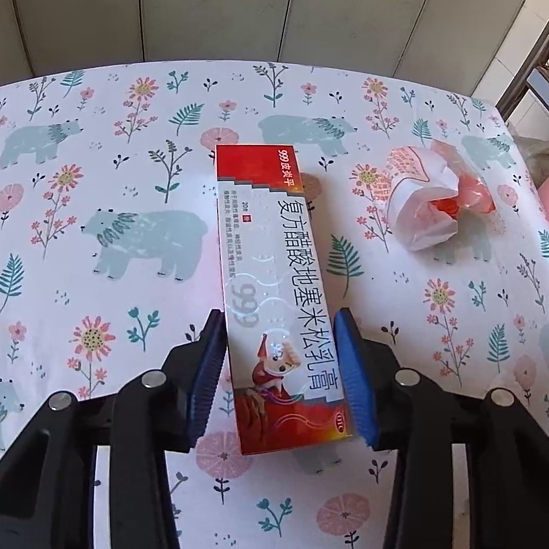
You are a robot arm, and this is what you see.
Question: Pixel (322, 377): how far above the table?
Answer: Its height is 0.9 inches.

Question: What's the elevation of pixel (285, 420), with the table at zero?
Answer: Its height is 0.9 inches.

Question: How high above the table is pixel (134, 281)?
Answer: It's 0.0 inches up.

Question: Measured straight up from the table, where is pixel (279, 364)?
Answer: It's 0.8 inches up.

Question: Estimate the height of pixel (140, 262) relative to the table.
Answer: It's 0.0 inches up.

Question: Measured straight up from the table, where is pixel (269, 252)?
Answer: Its height is 0.9 inches.

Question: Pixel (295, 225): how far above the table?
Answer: It's 0.9 inches up.

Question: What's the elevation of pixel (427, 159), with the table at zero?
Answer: Its height is 1.4 inches.

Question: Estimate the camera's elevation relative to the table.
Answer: It's 5.5 inches up.

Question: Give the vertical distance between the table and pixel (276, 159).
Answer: It's 0.9 inches up.

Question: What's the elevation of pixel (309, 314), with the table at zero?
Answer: It's 0.8 inches up.

